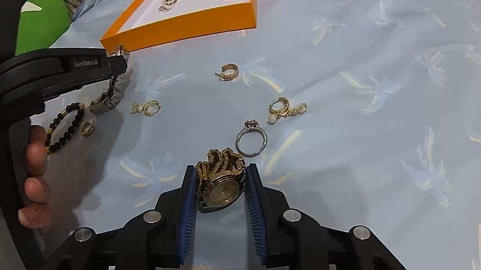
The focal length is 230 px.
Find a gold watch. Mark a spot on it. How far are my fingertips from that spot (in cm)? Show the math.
Where the fingertips would meet: at (223, 180), depth ≈ 12.9 cm
Gold watch: at (221, 184), depth ≈ 11.3 cm
Forward = object depth - fingertip depth = 11.3 - 12.9 = -1.6 cm
Right of the fingertips ≈ -0.1 cm
Down from the fingertips ≈ -0.2 cm
Distance = sqrt(forward^2 + right^2 + down^2) = sqrt((-1.6)^2 + (-0.1)^2 + (-0.2)^2) = 1.6 cm
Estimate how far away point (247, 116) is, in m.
0.163
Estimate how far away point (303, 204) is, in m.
0.113
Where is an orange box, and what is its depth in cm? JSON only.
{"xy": [198, 14], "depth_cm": 23.3}
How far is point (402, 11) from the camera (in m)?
0.199
